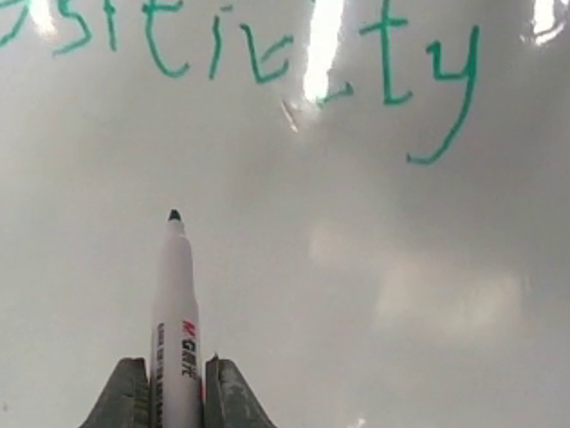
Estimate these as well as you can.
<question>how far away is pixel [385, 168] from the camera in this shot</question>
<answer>11 in.</answer>
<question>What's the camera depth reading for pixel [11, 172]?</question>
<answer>12 in.</answer>
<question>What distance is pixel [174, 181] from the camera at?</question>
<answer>12 in.</answer>
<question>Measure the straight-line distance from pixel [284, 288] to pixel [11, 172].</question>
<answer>5 in.</answer>
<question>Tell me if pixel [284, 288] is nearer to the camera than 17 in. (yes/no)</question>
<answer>Yes.</answer>
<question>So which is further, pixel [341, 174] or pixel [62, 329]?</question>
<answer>Pixel [62, 329].</answer>
